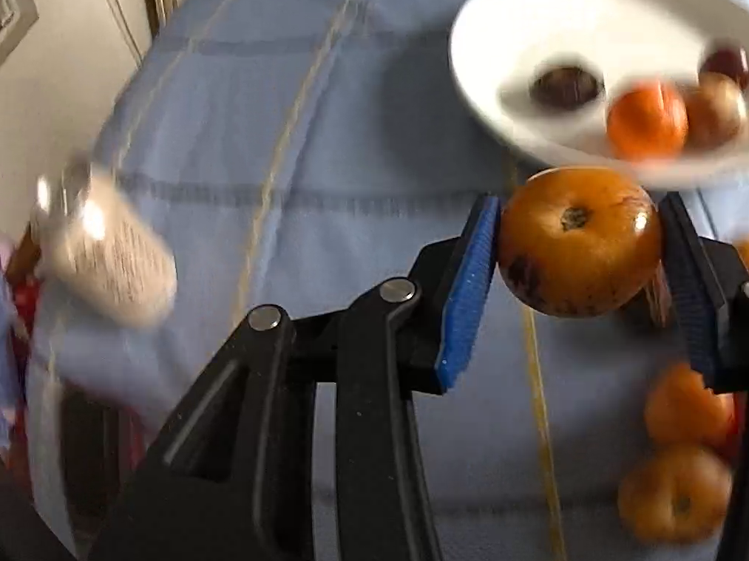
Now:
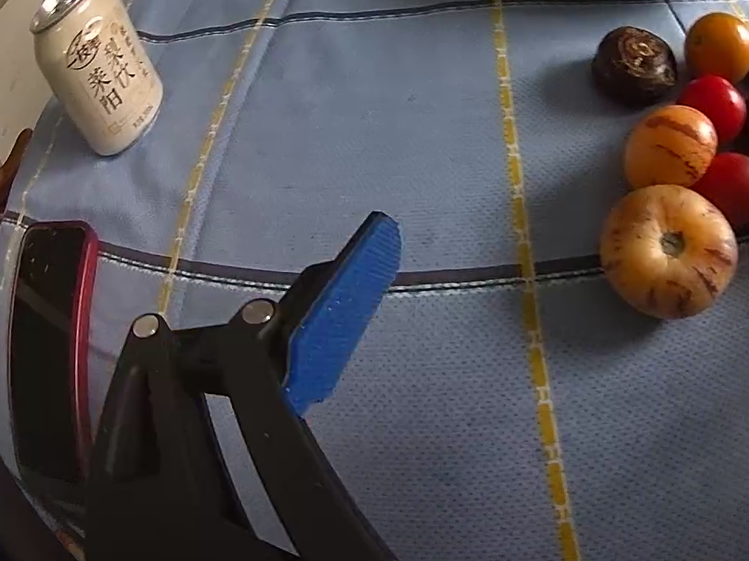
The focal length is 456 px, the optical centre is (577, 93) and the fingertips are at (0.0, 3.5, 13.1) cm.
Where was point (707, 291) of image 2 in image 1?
[706, 535]
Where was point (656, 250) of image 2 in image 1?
[666, 516]
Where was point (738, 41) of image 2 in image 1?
out of view
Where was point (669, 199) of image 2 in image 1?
[683, 473]
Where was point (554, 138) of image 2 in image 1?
[578, 379]
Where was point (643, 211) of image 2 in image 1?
[658, 482]
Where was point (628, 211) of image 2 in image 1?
[644, 480]
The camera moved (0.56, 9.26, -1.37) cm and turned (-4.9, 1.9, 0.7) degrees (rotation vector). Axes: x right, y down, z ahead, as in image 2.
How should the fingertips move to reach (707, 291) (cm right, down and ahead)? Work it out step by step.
Match in image 1: (706, 535)
Lens distortion: too large to triangulate
Estimated depth ≈ 13.1 cm
Right of the camera ≈ 4.1 cm
Down from the camera ≈ 6.3 cm
From the fingertips = (right, down, depth) - fingertips = (4.1, 6.3, 13.1) - (0.0, 3.5, 13.1) = (4.1, 2.8, 0.0) cm
Is that point where the fingertips would close? no
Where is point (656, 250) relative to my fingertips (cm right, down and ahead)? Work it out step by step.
Match in image 1: (666, 516)
Lens distortion: too large to triangulate
Estimated depth ≈ 13.8 cm
Right of the camera ≈ 2.5 cm
Down from the camera ≈ 5.0 cm
From the fingertips = (right, down, depth) - fingertips = (2.5, 5.0, 13.8) - (0.0, 3.5, 13.1) = (2.5, 1.5, 0.7) cm
Is that point where the fingertips would close? maybe
